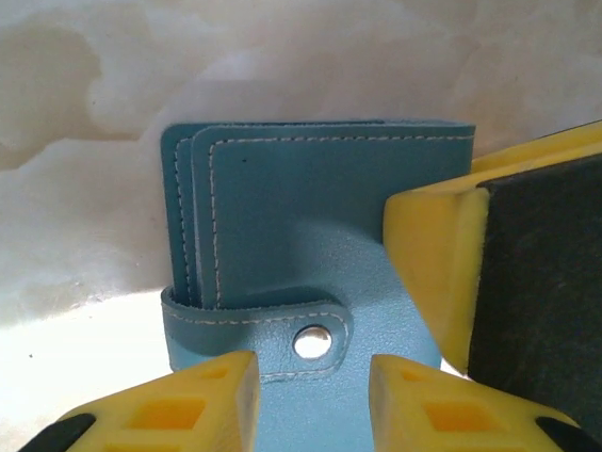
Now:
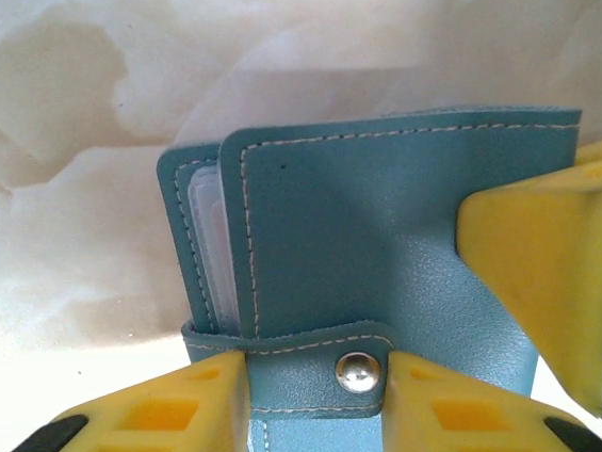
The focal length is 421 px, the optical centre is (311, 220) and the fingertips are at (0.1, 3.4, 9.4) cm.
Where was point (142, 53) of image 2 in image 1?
[116, 59]
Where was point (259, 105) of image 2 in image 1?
[218, 109]
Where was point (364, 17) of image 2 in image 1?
[308, 45]
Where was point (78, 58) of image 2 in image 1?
[57, 58]
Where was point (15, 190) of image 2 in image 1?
out of view
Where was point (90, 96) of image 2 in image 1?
[64, 93]
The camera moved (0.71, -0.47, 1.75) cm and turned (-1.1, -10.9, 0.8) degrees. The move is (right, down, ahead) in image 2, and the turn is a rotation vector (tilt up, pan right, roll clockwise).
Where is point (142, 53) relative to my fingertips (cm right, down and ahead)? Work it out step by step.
In image 1: (116, 59)
Lens distortion: small
With the camera's turn undone = (116, 59) rotated by (1.1, 10.9, -0.8) degrees = (203, 63)
Parallax in x = 203 − 142 = 61 px
Pixels from centre = 203 − 311 = -108 px
Depth = (focal length × move right − pixels from centre × move ahead) ÷ parallax = (421 × 0.71 − (-108) × 1.75) ÷ 61 = (298.91 − (-189)) ÷ 61 = 487.91 ÷ 61 = 8.0 cm
Right of the camera = (x − centre x) × depth ÷ focal length = (142 − 311) × 8.0 ÷ 421 = -3.2 cm
Down from the camera = (y − centre y) × depth ÷ focal length = (53 − 220) × 8.0 ÷ 421 = -3.2 cm
Offset = (right, down, depth) − fingertips = (-3.2, -3.2, 8.0) − (0.1, 3.4, 9.4) = (-3.3, -6.6, -1.4) cm
Between the fingers? no
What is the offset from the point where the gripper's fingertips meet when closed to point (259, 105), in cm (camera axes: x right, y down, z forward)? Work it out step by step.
In image 1: (218, 109)
Lens distortion: small
With the camera's turn undone = (218, 109) rotated by (1.1, 10.9, -0.8) degrees = (298, 104)
Parallax in x = 298 − 259 = 39 px
Pixels from centre = 298 − 311 = -13 px
Depth = (focal length × move right − pixels from centre × move ahead) ÷ parallax = (421 × 0.71 − (-13) × 1.75) ÷ 39 = (298.91 − (-22.75)) ÷ 39 = 321.66 ÷ 39 = 8.2 cm
Right of the camera = (x − centre x) × depth ÷ focal length = (259 − 311) × 8.2 ÷ 421 = -1.0 cm
Down from the camera = (y − centre y) × depth ÷ focal length = (105 − 220) × 8.2 ÷ 421 = -2.2 cm
Offset = (right, down, depth) − fingertips = (-1.0, -2.2, 8.2) − (0.1, 3.4, 9.4) = (-1.1, -5.6, -1.2) cm
Between the fingers? no
